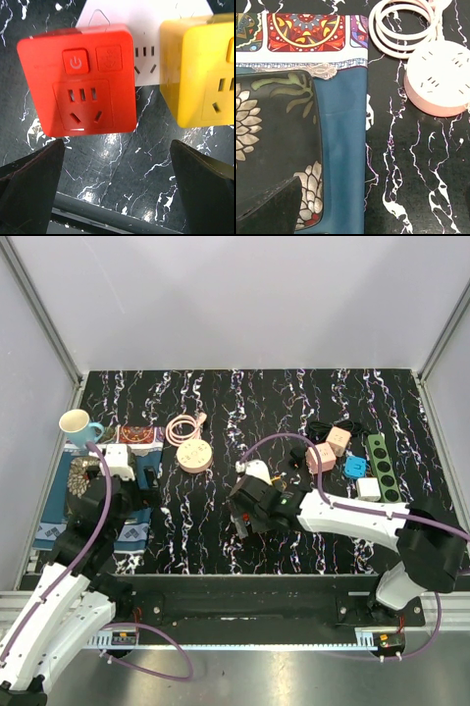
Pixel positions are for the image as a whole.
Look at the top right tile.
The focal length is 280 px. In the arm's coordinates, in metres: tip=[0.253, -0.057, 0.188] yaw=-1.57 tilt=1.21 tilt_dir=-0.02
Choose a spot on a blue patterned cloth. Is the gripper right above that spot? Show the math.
Blue patterned cloth: pixel (343, 210)
Spot straight below the gripper: (375, 218)
Offset right in the picture: about -0.036 m
Offset up in the picture: about 0.007 m
Picture right, in the arm's axes = (cos(yaw), sin(yaw)) = (cos(-1.57), sin(-1.57)) = (0.001, -1.000)
Picture up, in the arm's axes = (-sin(yaw), cos(yaw)) = (1.000, 0.001)
Move = offset right * picture right + offset up * picture up = -0.036 * (0.001, -1.000) + 0.007 * (1.000, 0.001) = (0.007, 0.036) m
Goal = tip + move = (0.253, -0.057) + (0.007, 0.036) = (0.260, -0.021) m
Length of the move = sqrt(0.007^2 + 0.036^2) = 0.037 m
Lined up (within 0.02 m)? 0.037 >= 0.02, so no
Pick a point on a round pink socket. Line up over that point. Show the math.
Round pink socket: pixel (443, 77)
Spot straight below the gripper: (375, 218)
Offset right in the picture: about 0.081 m
Offset up in the picture: about 0.172 m
Picture right, in the arm's axes = (cos(yaw), sin(yaw)) = (cos(-1.57), sin(-1.57)) = (0.001, -1.000)
Picture up, in the arm's axes = (-sin(yaw), cos(yaw)) = (1.000, 0.001)
Move = offset right * picture right + offset up * picture up = 0.081 * (0.001, -1.000) + 0.172 * (1.000, 0.001) = (0.172, -0.081) m
Goal = tip + move = (0.253, -0.057) + (0.172, -0.081) = (0.425, -0.138) m
Length of the move = sqrt(0.172^2 + (-0.081)^2) = 0.190 m
Already lined up (within 0.02 m)? 0.190 >= 0.02, so no
